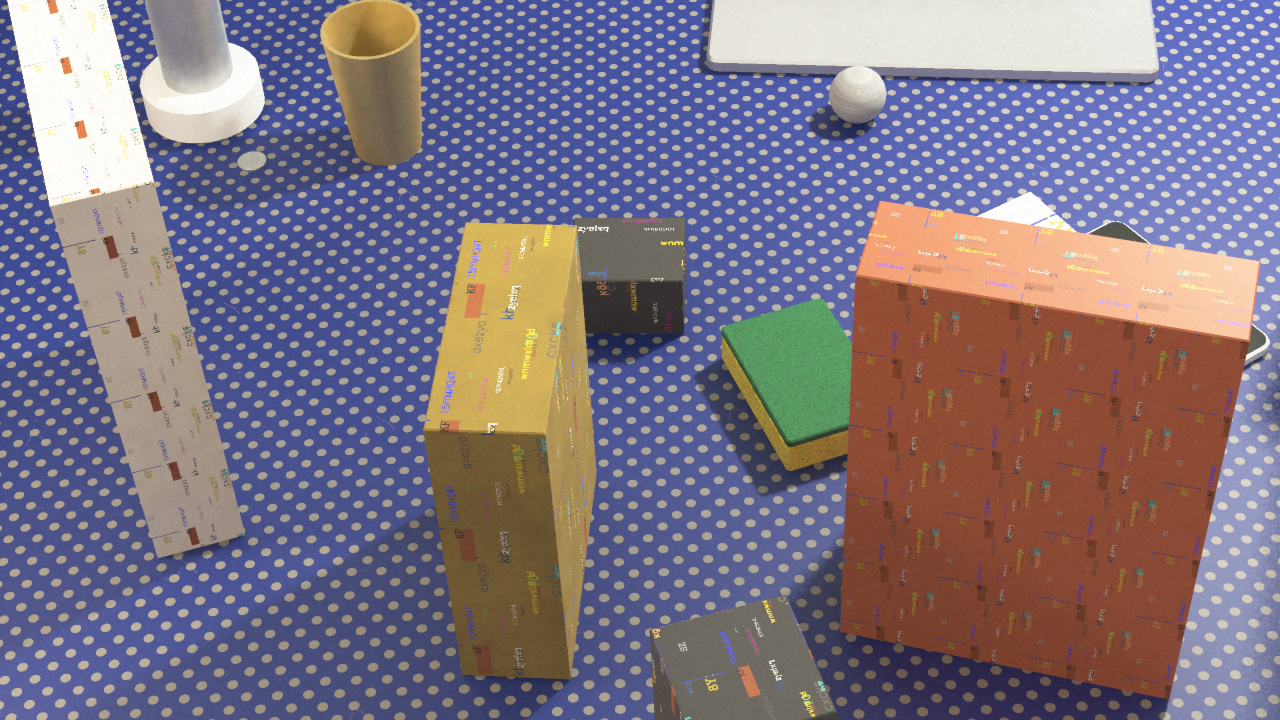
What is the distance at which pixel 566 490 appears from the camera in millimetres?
1206

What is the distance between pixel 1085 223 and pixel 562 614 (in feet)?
1.696

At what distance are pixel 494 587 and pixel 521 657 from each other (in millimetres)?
63

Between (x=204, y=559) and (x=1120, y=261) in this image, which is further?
(x=204, y=559)

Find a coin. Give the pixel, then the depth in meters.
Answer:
[252, 161], 1.589 meters

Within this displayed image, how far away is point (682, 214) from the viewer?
1.533 metres

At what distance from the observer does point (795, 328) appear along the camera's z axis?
140.8 centimetres

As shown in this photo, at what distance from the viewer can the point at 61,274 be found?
4.968 ft

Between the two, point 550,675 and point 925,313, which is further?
point 550,675

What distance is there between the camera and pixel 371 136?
1.560 meters

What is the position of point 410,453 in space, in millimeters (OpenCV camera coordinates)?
(-145, 59, 1383)

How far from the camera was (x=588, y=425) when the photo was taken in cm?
130.9

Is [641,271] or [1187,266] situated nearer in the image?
[1187,266]

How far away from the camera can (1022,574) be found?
3.901 ft

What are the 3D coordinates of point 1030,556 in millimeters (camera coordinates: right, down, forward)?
(210, 106, 1177)

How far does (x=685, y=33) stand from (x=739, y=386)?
0.382m

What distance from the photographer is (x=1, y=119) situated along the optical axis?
5.373 feet

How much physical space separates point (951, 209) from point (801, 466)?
266 mm
